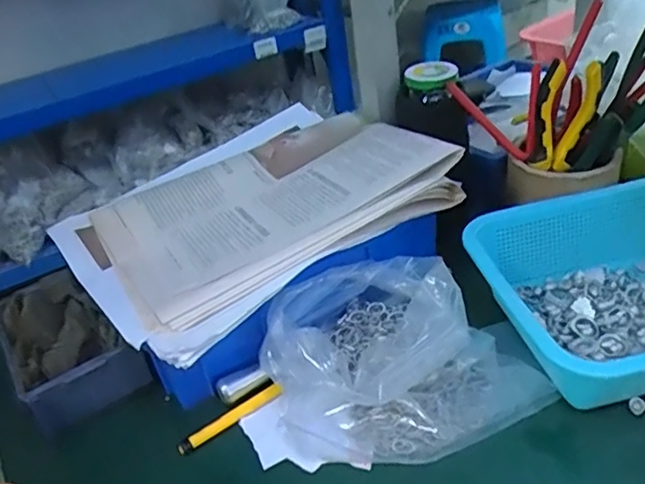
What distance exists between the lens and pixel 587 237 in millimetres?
527

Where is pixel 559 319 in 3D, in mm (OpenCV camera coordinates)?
(193, 63, 487)

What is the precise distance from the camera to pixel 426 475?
0.401m

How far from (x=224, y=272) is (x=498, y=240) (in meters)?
0.232

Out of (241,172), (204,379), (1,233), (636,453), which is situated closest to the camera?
(636,453)

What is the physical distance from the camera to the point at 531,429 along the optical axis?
1.368 ft

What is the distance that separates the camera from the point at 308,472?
0.418 metres

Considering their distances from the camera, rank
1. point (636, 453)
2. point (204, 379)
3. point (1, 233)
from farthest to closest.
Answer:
point (1, 233)
point (204, 379)
point (636, 453)

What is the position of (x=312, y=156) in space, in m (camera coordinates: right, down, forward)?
(-0.009, -0.080, 0.559)

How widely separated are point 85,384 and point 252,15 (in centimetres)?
142.5

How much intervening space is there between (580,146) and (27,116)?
2.086m

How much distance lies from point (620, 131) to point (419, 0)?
153.0 centimetres

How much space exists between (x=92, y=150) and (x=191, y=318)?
7.870 ft

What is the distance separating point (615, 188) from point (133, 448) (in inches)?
17.84

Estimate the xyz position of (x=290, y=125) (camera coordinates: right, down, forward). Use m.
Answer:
(-0.033, -0.122, 0.625)

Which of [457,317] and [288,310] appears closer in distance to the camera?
[457,317]

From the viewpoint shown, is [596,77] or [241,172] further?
[241,172]

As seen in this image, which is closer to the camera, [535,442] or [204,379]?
[535,442]

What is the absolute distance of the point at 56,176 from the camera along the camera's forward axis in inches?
92.22

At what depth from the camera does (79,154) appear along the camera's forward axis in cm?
250.7

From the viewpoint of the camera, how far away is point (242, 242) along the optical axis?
0.471m

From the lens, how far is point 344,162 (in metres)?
0.525

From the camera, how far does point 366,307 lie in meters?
0.492
